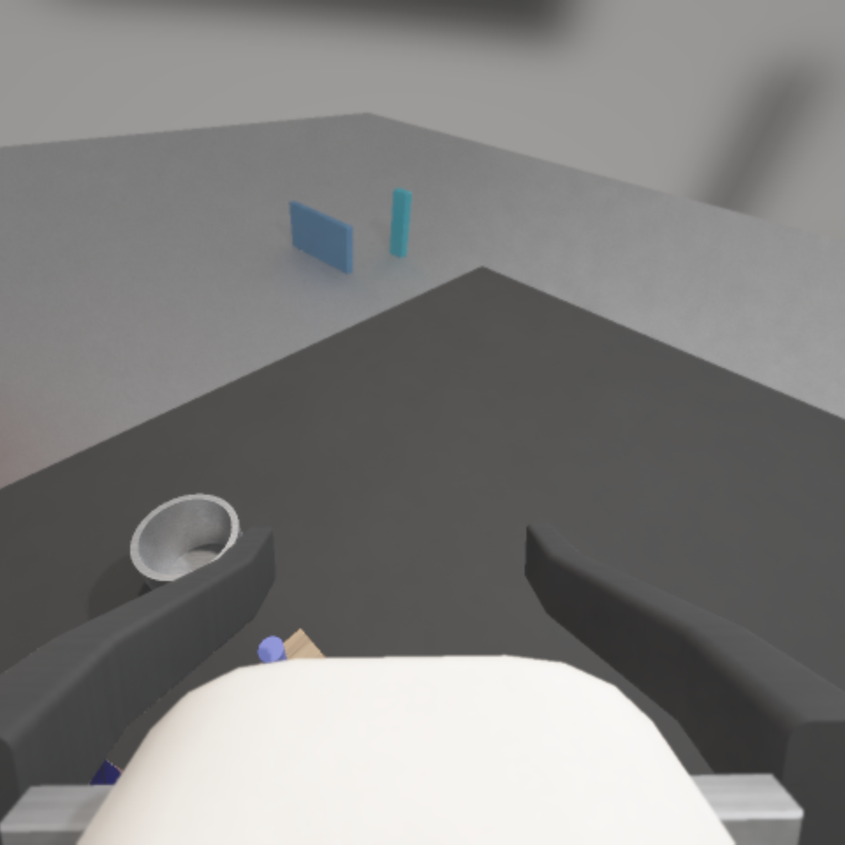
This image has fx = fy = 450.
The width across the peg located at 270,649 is 9 mm.
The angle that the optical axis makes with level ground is 43°.
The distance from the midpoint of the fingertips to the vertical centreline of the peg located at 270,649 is 46 mm.
